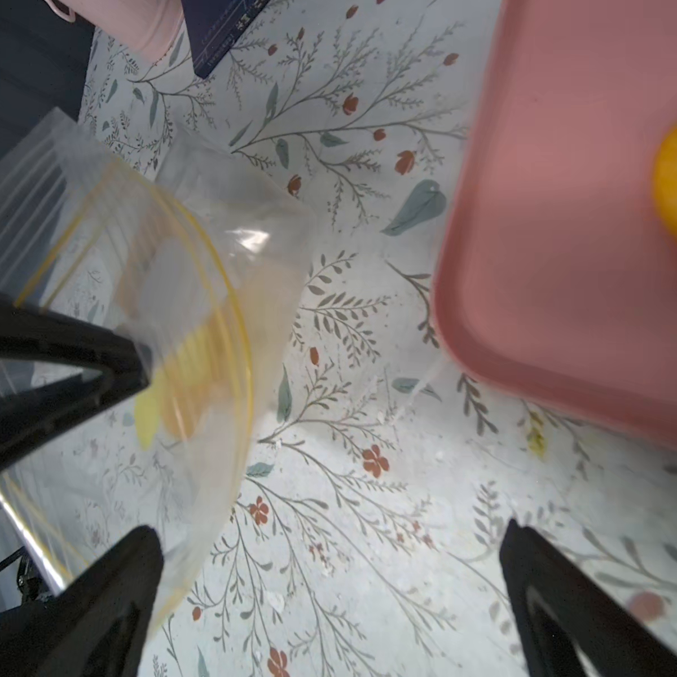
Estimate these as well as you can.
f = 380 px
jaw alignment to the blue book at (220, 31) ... left by 9.1 centimetres, up by 14.9 centimetres
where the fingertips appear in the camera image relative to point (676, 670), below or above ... above
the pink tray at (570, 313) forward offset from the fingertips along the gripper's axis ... 6.0 centimetres
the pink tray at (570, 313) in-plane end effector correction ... right by 8.0 centimetres, up by 3.4 centimetres
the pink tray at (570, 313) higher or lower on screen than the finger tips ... higher
